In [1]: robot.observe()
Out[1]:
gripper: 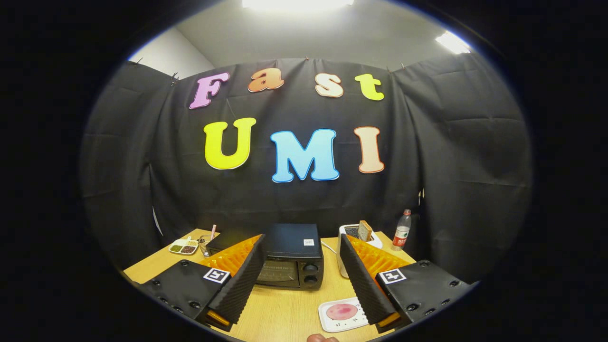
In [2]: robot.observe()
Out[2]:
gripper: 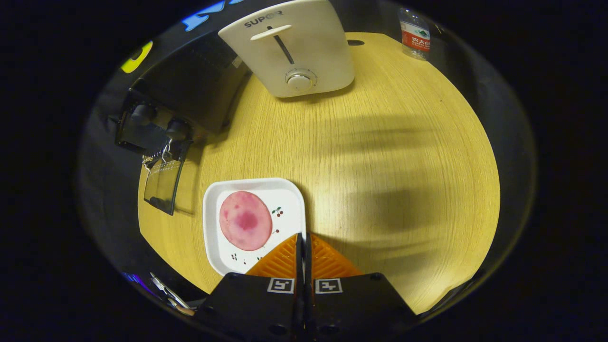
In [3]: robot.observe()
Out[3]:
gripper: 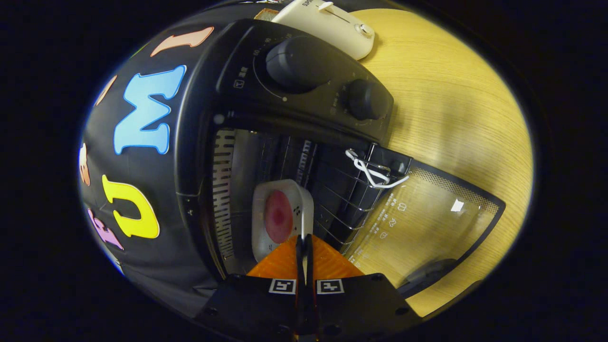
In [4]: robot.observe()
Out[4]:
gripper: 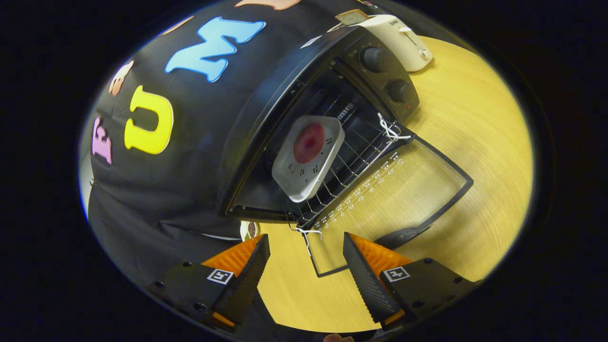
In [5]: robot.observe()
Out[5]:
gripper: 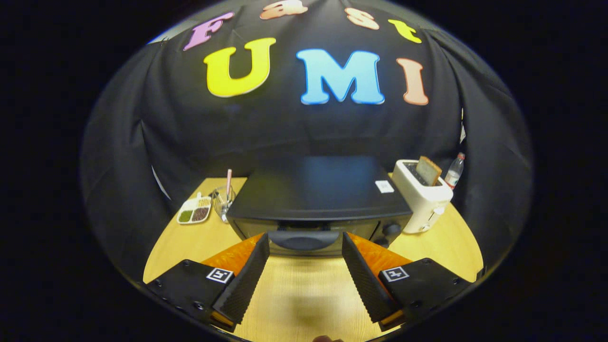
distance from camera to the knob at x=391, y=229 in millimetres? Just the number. 212
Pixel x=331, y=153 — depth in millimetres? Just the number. 667
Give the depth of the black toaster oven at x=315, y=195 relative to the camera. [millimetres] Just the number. 263
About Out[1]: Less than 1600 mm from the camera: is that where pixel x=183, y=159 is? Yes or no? yes
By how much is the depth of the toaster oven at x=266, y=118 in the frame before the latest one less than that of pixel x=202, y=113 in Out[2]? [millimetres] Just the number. 39
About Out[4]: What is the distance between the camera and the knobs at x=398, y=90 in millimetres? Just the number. 136
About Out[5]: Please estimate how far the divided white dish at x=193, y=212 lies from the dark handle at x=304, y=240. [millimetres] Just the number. 497
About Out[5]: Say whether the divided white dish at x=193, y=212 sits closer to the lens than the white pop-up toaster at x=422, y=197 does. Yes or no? no
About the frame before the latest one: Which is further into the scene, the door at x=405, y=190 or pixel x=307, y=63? door at x=405, y=190
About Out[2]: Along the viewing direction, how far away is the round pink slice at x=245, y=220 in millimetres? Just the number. 163
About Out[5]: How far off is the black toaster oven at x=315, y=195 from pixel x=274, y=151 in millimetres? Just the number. 434
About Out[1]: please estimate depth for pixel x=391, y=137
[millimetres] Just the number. 786
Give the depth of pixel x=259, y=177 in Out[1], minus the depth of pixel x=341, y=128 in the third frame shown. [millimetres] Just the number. 629
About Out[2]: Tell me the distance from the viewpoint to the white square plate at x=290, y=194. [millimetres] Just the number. 163
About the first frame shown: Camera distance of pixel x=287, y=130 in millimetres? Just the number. 750
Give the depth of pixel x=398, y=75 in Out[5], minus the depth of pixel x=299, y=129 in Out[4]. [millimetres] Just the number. 146
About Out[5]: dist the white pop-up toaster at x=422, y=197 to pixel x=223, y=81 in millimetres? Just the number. 819
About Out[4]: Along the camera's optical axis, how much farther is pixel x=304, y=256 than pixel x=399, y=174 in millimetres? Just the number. 77
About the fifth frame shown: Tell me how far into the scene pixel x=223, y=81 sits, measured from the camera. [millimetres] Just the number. 440
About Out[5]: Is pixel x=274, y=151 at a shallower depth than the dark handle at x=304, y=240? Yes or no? no
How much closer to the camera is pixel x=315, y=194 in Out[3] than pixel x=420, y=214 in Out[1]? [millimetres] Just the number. 529
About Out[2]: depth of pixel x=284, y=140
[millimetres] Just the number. 189
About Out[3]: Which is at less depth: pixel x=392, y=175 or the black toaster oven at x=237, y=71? black toaster oven at x=237, y=71
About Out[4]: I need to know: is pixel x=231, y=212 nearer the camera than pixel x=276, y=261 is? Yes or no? yes
